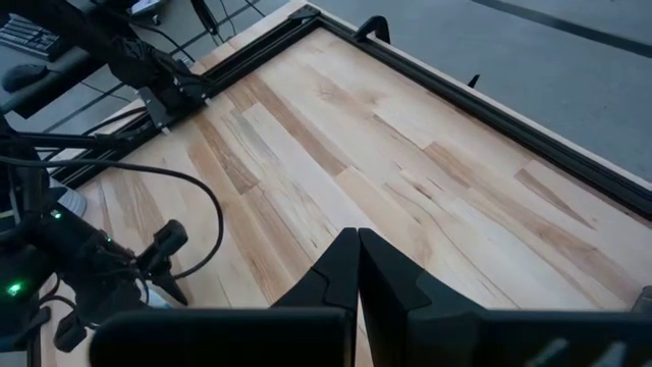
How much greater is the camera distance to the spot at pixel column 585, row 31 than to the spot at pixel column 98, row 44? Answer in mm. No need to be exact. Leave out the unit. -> 1146
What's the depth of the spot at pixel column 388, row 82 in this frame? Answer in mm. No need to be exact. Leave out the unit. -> 600
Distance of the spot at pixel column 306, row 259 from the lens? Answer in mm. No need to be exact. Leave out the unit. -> 451
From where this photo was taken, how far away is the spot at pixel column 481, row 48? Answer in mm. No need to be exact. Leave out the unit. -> 1796
